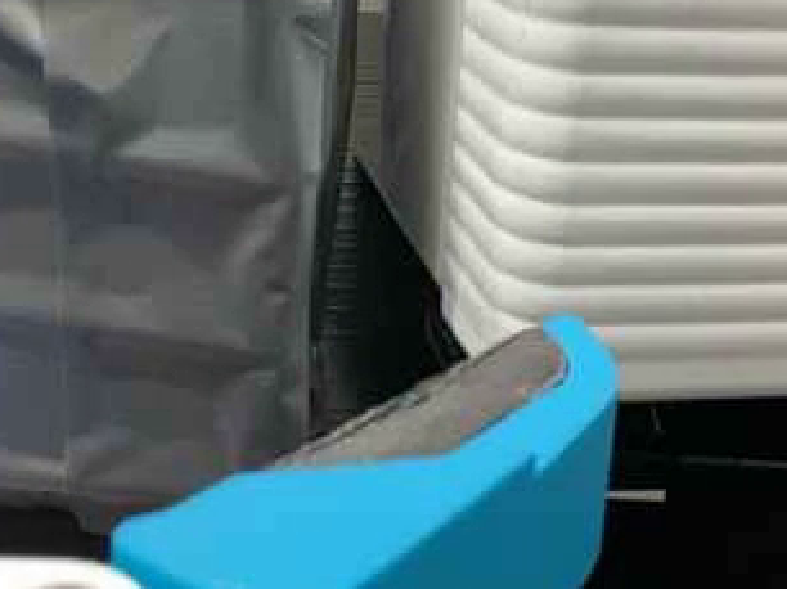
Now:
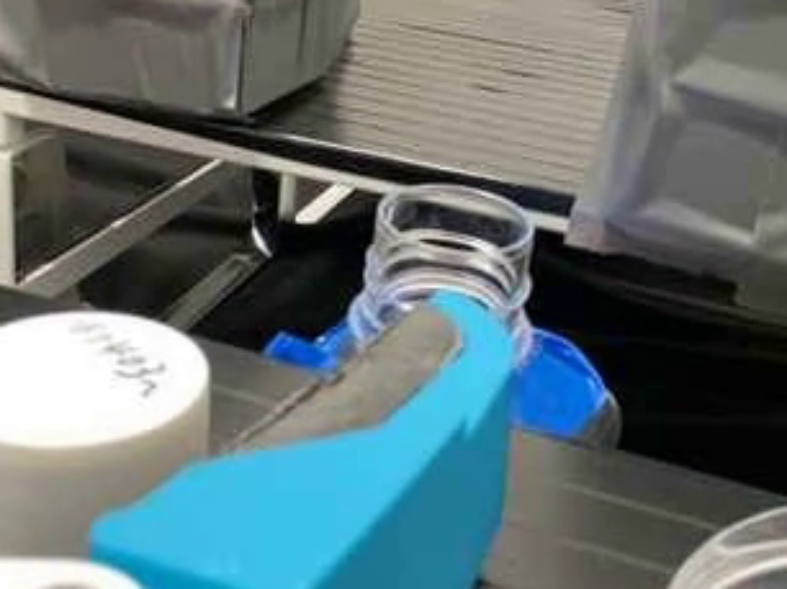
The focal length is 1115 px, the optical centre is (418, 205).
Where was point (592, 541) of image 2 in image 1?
out of view
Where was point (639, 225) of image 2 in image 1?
out of view
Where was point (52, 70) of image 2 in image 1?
out of view
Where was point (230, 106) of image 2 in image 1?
out of view
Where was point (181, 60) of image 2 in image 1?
out of view
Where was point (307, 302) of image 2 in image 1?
out of view
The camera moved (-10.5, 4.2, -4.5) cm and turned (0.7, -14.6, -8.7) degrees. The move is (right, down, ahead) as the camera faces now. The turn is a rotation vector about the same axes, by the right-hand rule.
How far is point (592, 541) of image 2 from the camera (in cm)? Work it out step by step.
Same point in image 1: out of view, so can't triangulate
Depth ≈ 18.1 cm
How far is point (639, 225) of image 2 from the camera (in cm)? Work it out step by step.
Same point in image 1: out of view, so can't triangulate
Depth ≈ 29.7 cm
